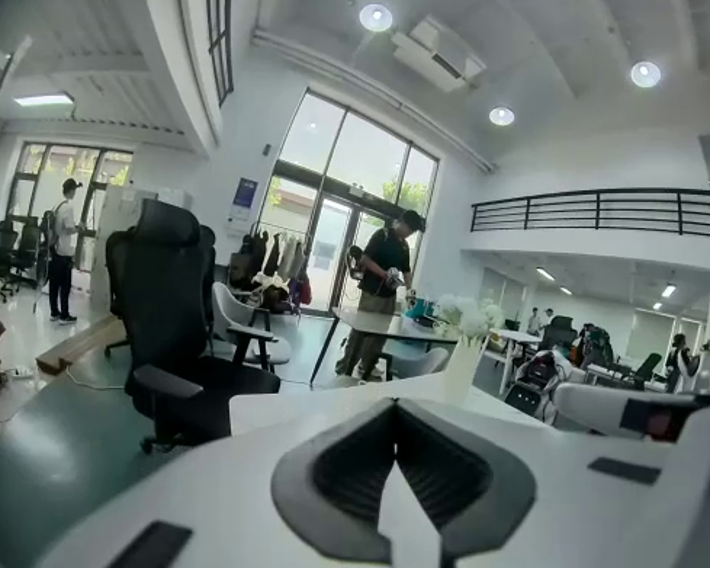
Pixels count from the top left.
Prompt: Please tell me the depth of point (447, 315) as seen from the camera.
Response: 47.7 cm

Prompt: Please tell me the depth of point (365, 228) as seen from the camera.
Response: 441.5 cm

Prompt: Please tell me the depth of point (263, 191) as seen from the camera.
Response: 342.0 cm

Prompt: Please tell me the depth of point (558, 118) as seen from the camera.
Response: 297.6 cm

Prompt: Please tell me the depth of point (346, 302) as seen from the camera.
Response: 439.3 cm

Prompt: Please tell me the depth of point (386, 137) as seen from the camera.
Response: 435.9 cm

